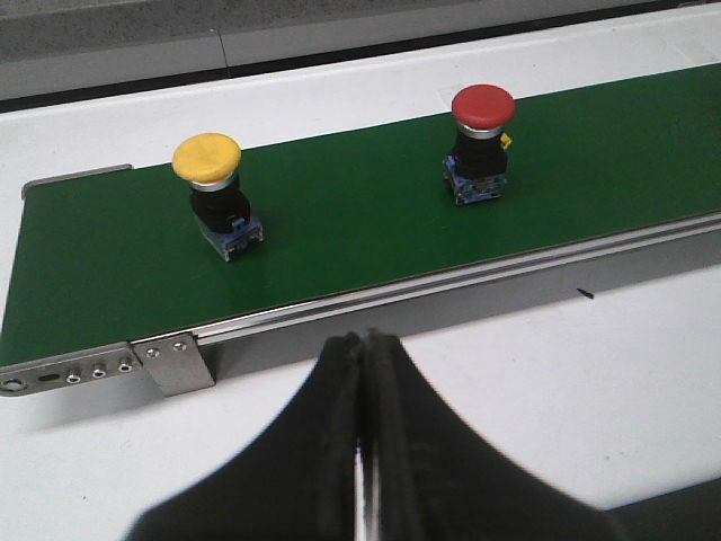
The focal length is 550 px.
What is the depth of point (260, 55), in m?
0.593
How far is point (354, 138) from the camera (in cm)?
42.9
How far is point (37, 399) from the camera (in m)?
0.373
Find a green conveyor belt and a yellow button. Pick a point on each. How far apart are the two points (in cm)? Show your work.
Green conveyor belt: at (116, 265), depth: about 35.5 cm
Yellow button: at (206, 157), depth: about 30.4 cm
Gap in the image plane: about 9.4 cm
Depth gap = 35.5 - 30.4 = 5.1 cm
Total distance = sqrt(gap in the image plane^2 + depth gap^2) = sqrt(9.4^2 + 5.1^2) = 10.7 cm
